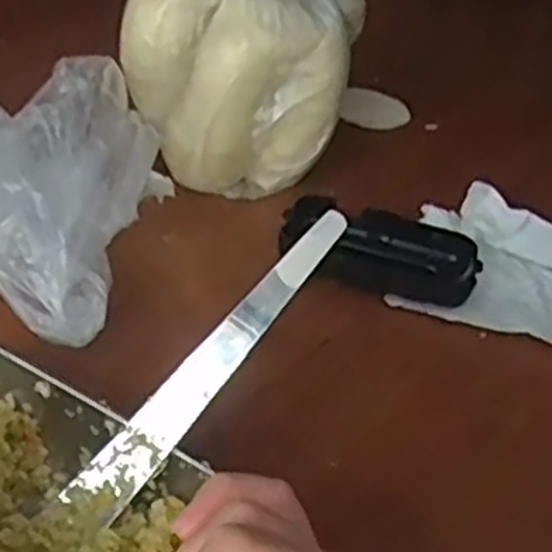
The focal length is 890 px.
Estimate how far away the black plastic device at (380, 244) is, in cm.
50.6
